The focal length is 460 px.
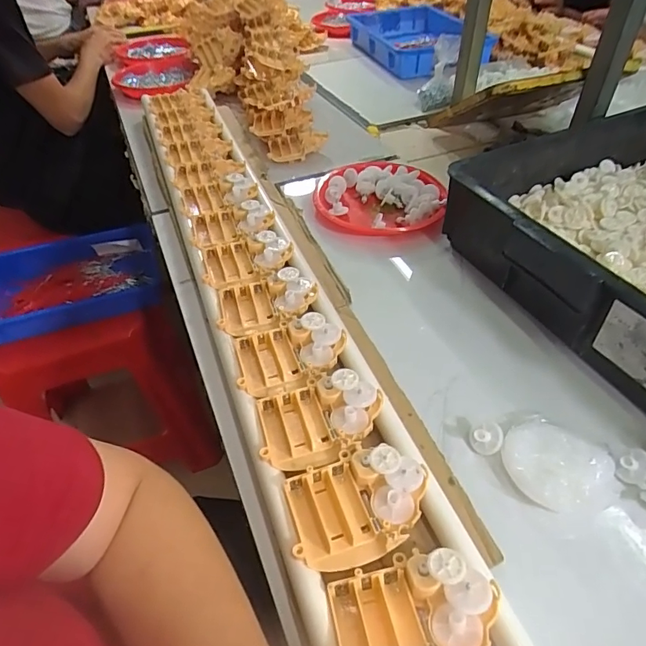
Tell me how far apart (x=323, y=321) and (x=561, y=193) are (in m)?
0.364

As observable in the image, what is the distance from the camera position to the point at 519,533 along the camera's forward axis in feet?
1.137

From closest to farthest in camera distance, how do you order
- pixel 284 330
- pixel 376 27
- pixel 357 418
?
1. pixel 357 418
2. pixel 284 330
3. pixel 376 27

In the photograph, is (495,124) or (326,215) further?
(495,124)

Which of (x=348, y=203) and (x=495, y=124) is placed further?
(x=495, y=124)

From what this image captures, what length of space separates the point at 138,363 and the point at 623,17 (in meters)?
1.001

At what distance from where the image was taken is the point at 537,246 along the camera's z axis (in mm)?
431

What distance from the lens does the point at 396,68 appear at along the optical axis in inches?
41.93

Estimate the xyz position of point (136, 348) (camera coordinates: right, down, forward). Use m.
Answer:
(-0.405, 0.056, 1.007)

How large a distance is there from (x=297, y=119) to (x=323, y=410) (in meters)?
0.583

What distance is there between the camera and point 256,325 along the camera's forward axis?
45.9cm

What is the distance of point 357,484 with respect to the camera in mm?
337

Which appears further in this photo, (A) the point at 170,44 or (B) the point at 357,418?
(A) the point at 170,44

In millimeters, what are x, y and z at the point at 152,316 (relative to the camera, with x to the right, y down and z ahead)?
(-368, -14, 998)

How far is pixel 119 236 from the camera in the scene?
109.9 cm

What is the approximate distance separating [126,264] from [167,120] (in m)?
0.395

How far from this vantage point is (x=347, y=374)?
381mm

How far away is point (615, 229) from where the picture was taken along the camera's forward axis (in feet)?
1.811

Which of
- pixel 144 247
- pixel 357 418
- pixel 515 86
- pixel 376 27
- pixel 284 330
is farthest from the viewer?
pixel 376 27

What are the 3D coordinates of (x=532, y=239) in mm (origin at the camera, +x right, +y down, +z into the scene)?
(195, -78, 433)

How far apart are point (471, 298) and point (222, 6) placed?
3.133ft

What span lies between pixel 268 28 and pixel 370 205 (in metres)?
0.605

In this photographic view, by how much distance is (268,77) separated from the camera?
34.43 inches
